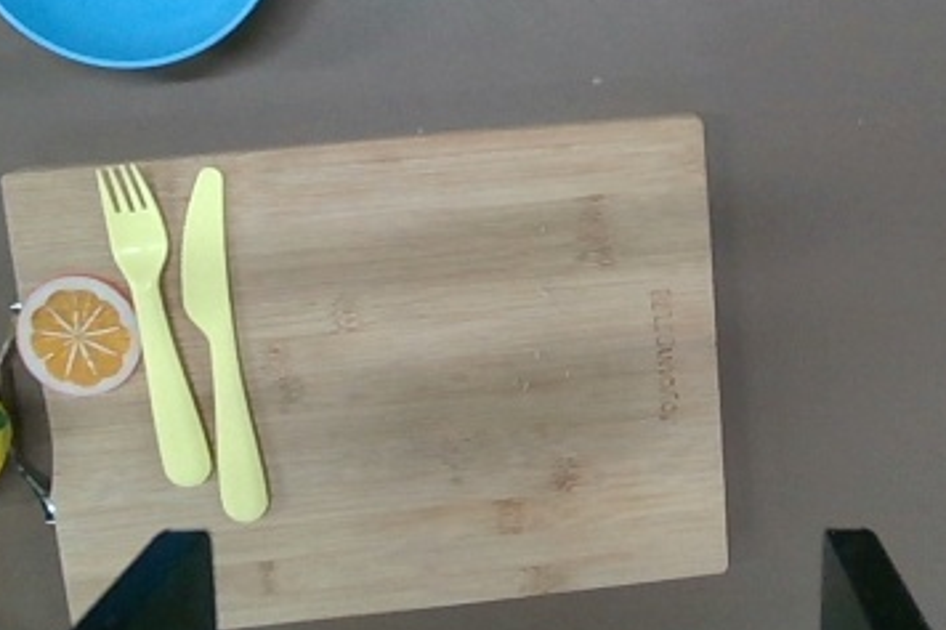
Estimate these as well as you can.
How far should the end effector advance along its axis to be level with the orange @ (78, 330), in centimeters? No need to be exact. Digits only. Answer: 31
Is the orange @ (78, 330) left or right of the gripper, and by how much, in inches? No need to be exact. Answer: left by 9
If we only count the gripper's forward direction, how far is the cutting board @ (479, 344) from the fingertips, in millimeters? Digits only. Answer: 334
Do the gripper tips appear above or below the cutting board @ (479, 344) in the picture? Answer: below
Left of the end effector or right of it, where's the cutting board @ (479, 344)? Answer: left
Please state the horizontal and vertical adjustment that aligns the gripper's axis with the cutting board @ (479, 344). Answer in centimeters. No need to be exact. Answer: left by 4 and down by 6
